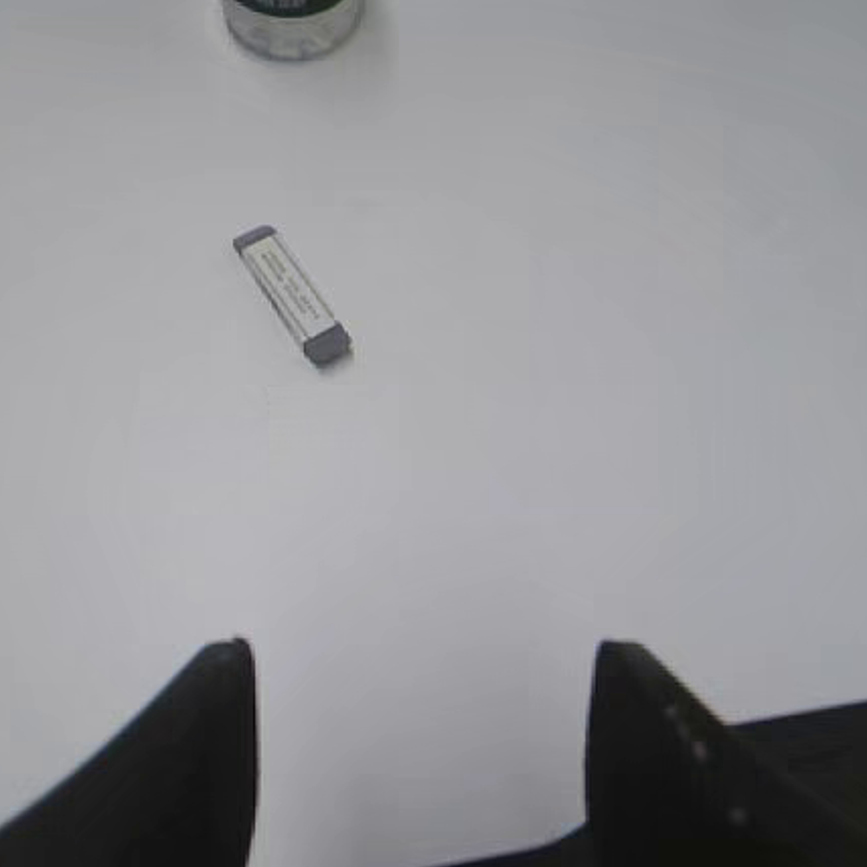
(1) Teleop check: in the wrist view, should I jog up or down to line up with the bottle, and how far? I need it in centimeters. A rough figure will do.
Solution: Should be 9 cm up.
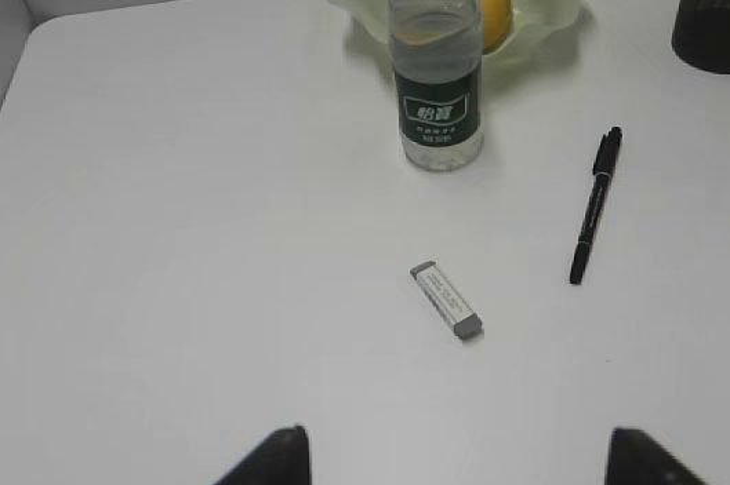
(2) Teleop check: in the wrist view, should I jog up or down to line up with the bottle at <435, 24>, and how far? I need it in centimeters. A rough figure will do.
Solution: Should be 8 cm up.
